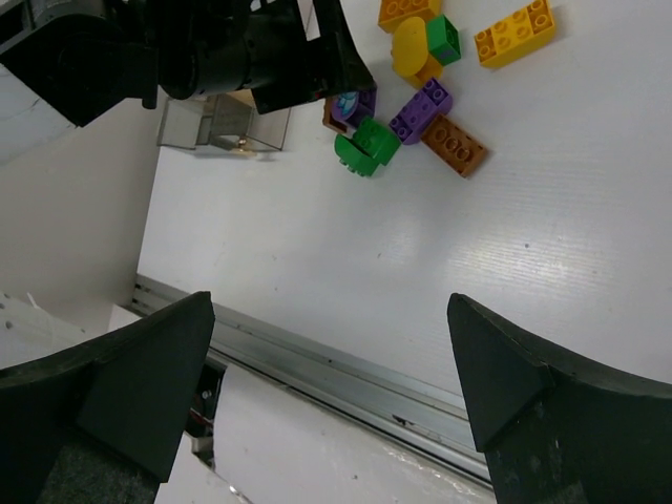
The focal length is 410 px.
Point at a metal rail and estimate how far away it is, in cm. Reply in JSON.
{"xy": [347, 362], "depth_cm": 44.4}
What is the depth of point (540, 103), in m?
0.34
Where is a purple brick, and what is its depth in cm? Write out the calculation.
Pixel: (420, 108)
Edges: (398, 136), (445, 89)
Apparent span = sqrt((445 - 398)^2 + (136 - 89)^2) = 66 px
Physical span ≈ 6.1 cm
Depth = focal length * physical span / apparent span = 410 * 6.1 / 66 = 37.9 cm
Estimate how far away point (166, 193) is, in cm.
75.0
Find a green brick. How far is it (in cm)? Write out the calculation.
Pixel: (362, 147)
Edges: (342, 164), (389, 129)
Apparent span = sqrt((389 - 342)^2 + (164 - 129)^2) = 59 px
Physical span ≈ 5.9 cm
Depth = focal length * physical span / apparent span = 410 * 5.9 / 59 = 41.0 cm
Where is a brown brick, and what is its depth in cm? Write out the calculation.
Pixel: (454, 145)
Edges: (442, 160), (465, 132)
Apparent span = sqrt((465 - 442)^2 + (160 - 132)^2) = 36 px
Physical span ≈ 3.2 cm
Depth = focal length * physical span / apparent span = 410 * 3.2 / 36 = 36.4 cm
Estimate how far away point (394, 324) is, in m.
0.41
